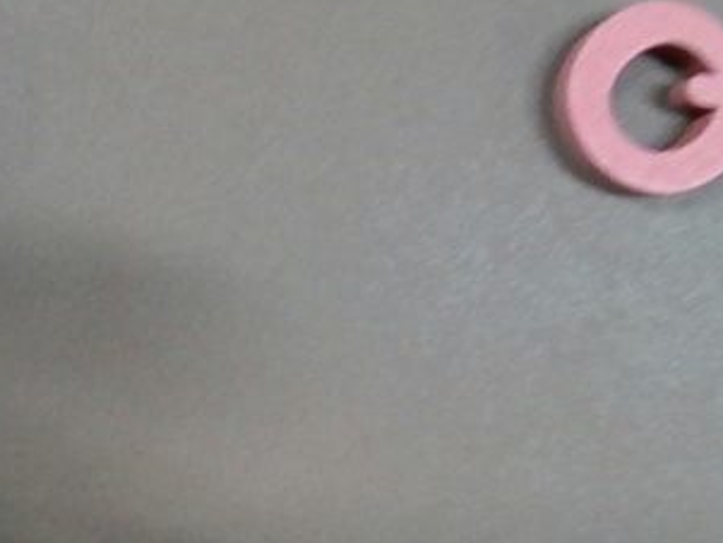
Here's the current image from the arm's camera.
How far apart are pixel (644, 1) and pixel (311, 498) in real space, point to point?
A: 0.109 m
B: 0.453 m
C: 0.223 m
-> A
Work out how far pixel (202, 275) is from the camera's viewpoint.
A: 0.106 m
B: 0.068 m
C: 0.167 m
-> C
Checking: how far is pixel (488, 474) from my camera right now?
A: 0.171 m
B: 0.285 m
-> A
